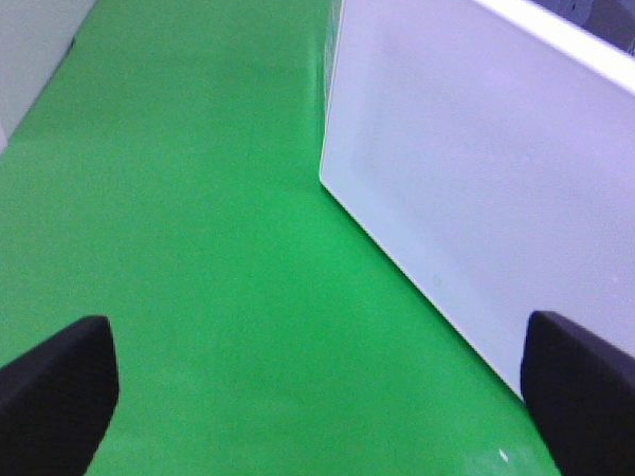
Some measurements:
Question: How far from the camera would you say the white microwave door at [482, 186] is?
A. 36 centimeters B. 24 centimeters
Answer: A.

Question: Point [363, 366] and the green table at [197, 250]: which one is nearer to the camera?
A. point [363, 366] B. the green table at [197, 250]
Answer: A.

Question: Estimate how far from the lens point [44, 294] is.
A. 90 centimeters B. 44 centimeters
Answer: B.

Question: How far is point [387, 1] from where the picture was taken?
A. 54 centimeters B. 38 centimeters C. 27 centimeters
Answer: B.

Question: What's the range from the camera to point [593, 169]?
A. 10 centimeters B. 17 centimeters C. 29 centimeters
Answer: C.

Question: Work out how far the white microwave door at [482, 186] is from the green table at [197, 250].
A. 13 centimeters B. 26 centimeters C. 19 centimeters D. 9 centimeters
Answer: B.

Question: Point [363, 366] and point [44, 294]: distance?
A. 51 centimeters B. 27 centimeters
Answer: B.

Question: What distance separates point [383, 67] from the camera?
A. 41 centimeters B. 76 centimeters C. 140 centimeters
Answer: A.

